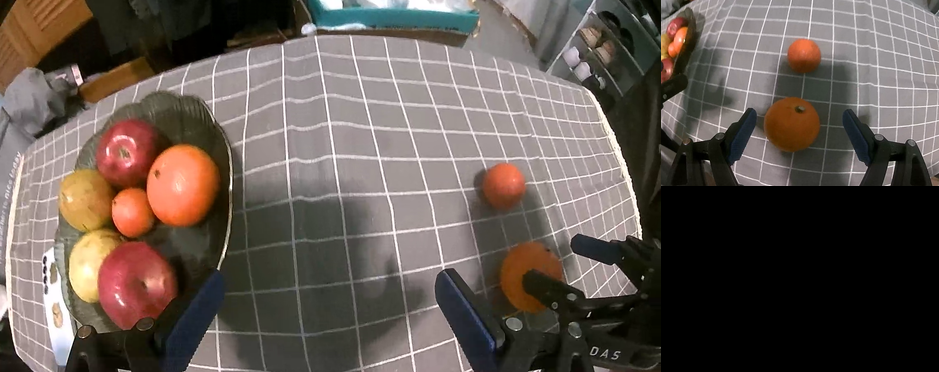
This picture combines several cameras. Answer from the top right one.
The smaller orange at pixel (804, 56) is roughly 4.3 cm across.
